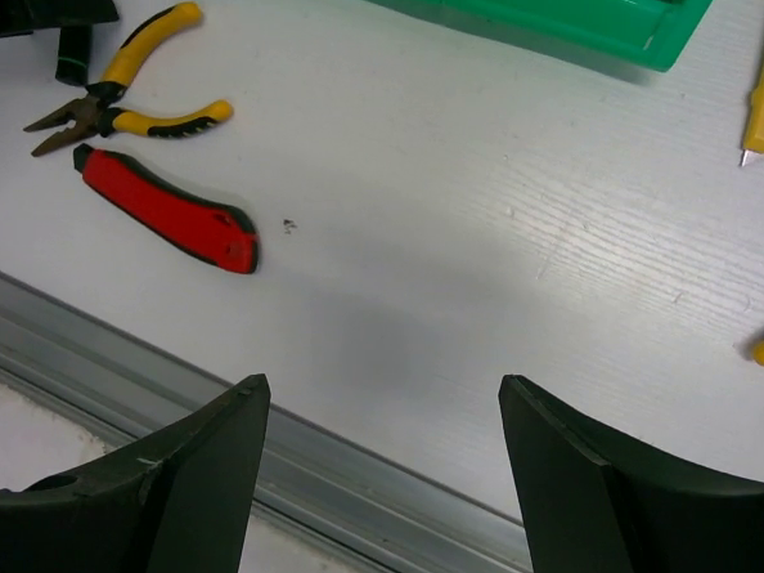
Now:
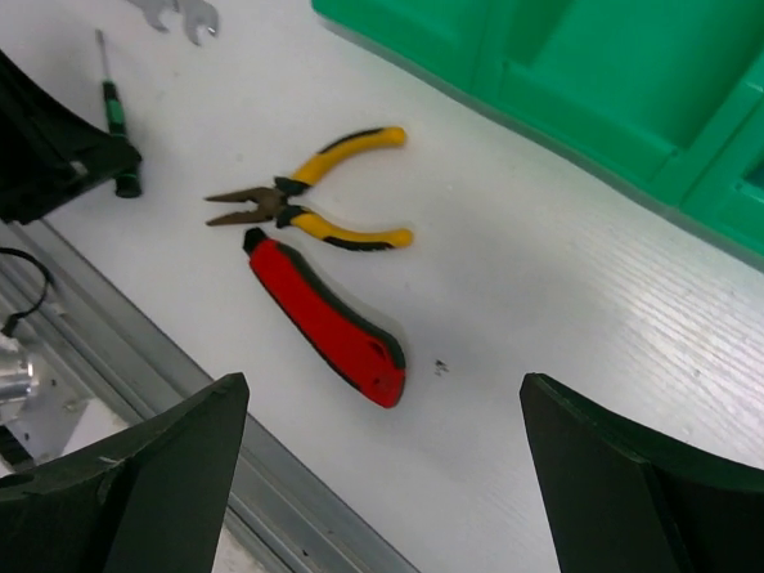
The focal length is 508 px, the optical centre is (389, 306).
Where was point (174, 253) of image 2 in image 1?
[7, 195]
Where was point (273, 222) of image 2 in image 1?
[97, 134]
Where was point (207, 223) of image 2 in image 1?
[33, 154]
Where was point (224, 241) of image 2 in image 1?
[54, 166]
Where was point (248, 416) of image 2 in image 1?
[125, 335]
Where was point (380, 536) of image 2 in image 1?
[276, 406]
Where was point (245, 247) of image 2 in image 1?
[76, 166]
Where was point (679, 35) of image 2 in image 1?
out of view
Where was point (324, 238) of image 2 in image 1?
[148, 133]
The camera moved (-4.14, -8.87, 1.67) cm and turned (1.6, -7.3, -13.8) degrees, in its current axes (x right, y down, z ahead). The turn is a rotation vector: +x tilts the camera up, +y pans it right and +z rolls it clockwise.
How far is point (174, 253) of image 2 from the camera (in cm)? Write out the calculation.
Same point in image 1: (7, 195)
Lens distortion: small
Without the rotation = (7, 195) rotated by (-1.6, 7.3, 13.8) degrees = (133, 145)
Shift in y = 145 − 253 = -108 px
Pixels from centre = 145 − 306 = -161 px
Depth = (focal length × move down − pixels from centre × move ahead) / shift = (508 × (-8.87) − (-161) × 1.67) / (-108) = (-4505.96 − (-268.87)) / (-108) = -4237.09 / (-108) = 39.2 cm
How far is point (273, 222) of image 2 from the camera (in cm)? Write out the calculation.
Same point in image 1: (97, 134)
Lens distortion: small
Without the rotation = (97, 134) rotated by (-1.6, 7.3, 13.8) degrees = (223, 106)
Shift in y = 106 − 222 = -116 px
Pixels from centre = 106 − 306 = -200 px
Depth = (focal length × move down − pixels from centre × move ahead) / shift = (508 × (-8.87) − (-200) × 1.67) / (-116) = (-4505.96 − (-334)) / (-116) = -4171.96 / (-116) = 36.0 cm
